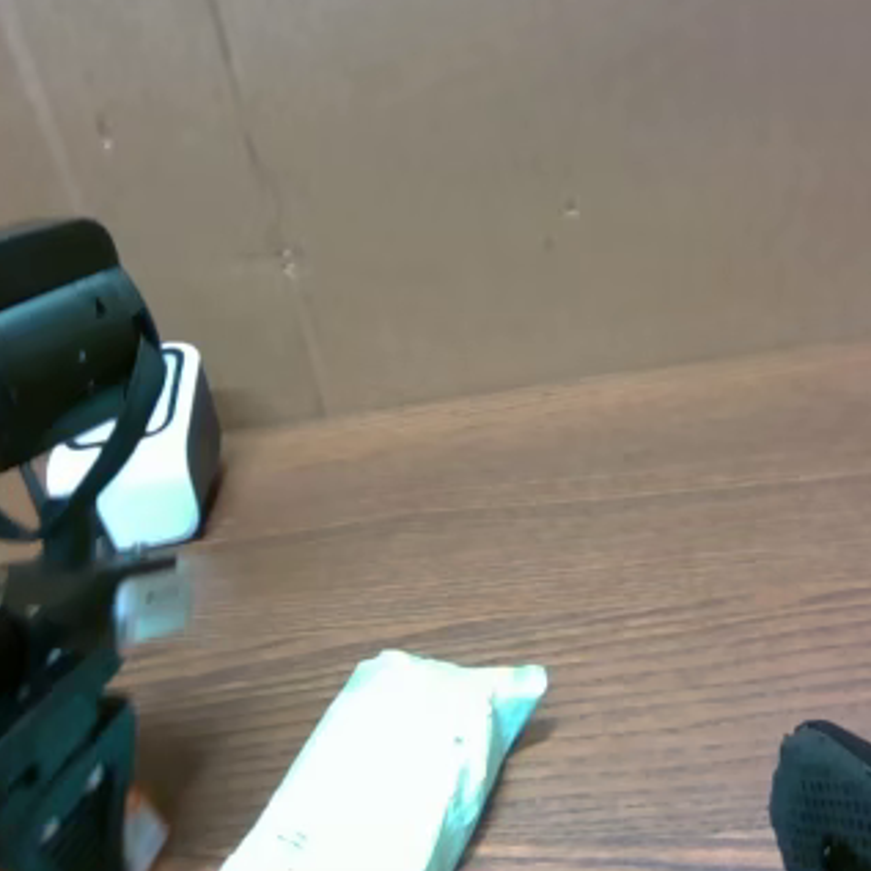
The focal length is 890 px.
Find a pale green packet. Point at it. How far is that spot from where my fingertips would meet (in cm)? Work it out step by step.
Where the fingertips would meet: pixel (350, 763), depth ≈ 9.5 cm
Pale green packet: pixel (344, 861), depth ≈ 28.3 cm
Ahead = object depth - fingertip depth = 28.3 - 9.5 = 18.8 cm
Right of the fingertips ≈ -0.2 cm
Down from the fingertips ≈ 10.1 cm
Straight-line distance = sqrt(ahead^2 + right^2 + down^2) = sqrt(18.8^2 + (-0.2)^2 + 10.1^2) = 21.3 cm
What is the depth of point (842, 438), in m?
0.47
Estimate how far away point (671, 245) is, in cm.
56.7
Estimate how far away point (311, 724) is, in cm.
37.1
